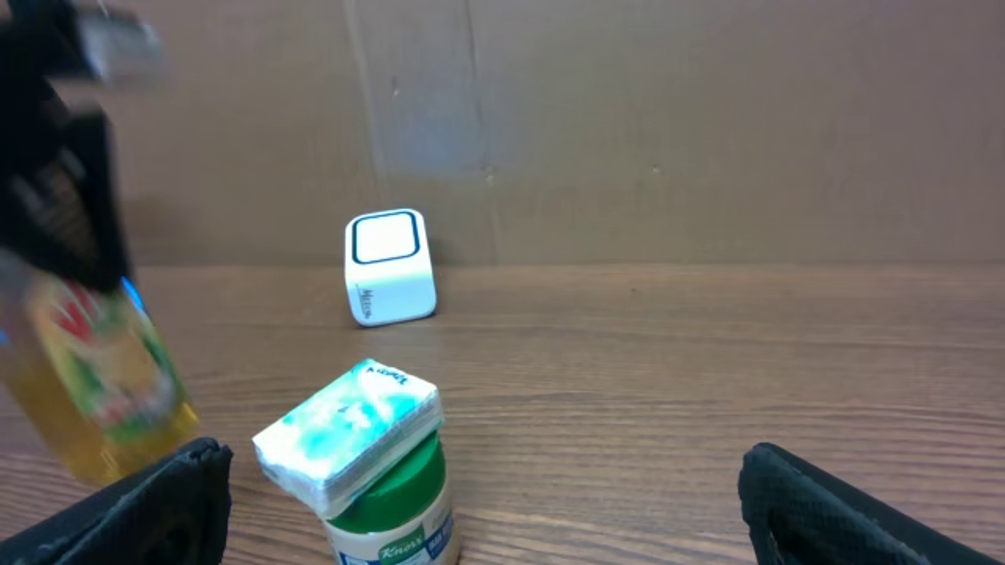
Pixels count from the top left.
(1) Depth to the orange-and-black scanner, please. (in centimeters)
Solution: not in this picture
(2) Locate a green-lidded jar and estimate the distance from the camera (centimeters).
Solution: (393, 526), 23.3 centimeters
